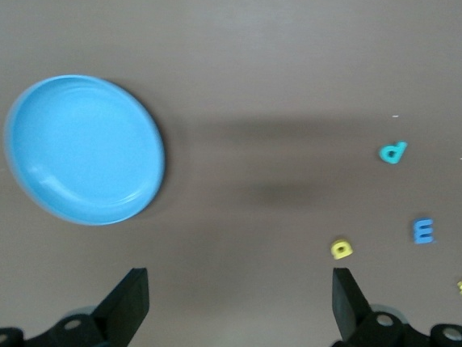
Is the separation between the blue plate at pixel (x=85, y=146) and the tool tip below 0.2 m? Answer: No.
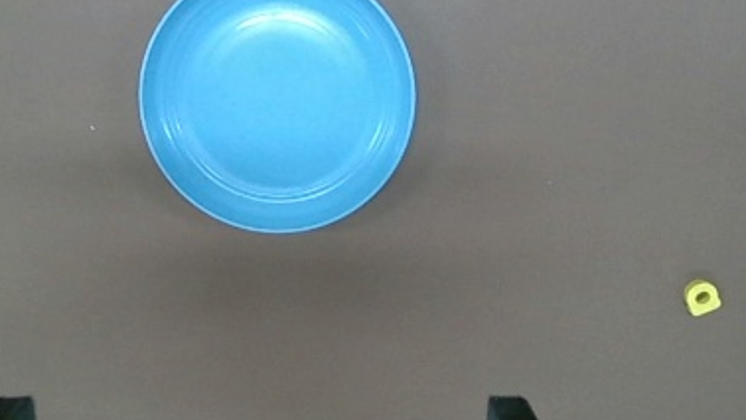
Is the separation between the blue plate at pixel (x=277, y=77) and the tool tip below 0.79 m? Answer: Yes.
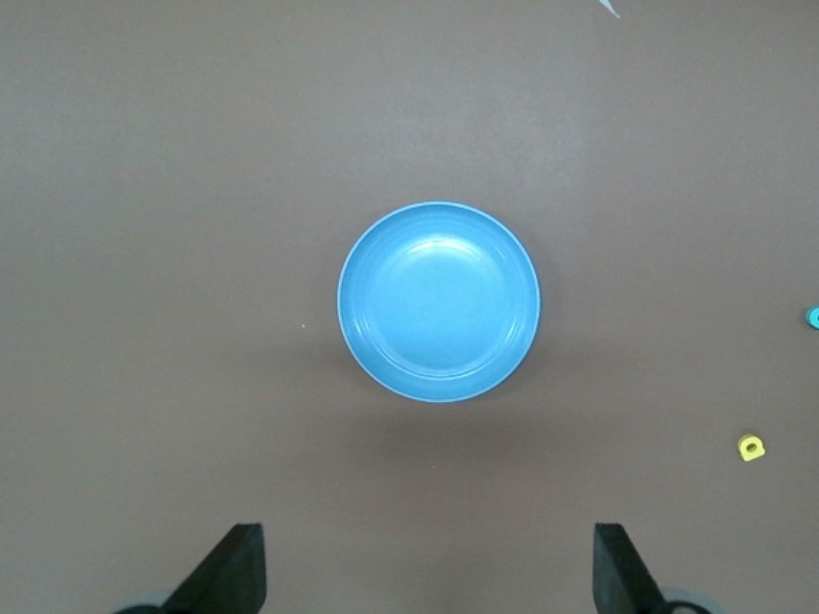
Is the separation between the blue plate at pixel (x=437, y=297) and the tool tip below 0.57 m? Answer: Yes.
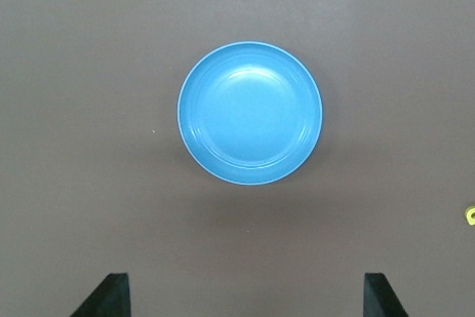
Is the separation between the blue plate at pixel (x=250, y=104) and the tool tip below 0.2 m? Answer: No.
